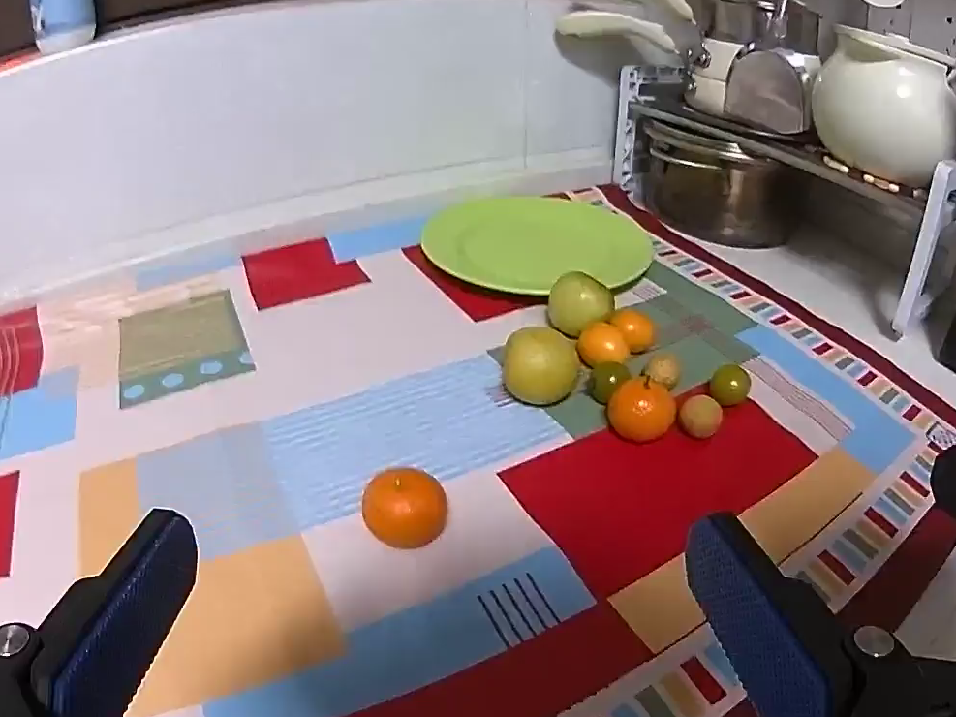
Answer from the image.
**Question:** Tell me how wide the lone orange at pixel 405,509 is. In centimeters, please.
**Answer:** Looks like 4.3 centimeters.

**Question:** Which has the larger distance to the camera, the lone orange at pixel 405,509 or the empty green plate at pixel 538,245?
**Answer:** That's the empty green plate.

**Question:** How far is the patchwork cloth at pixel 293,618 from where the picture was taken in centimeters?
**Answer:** Approximately 25.3 centimeters.

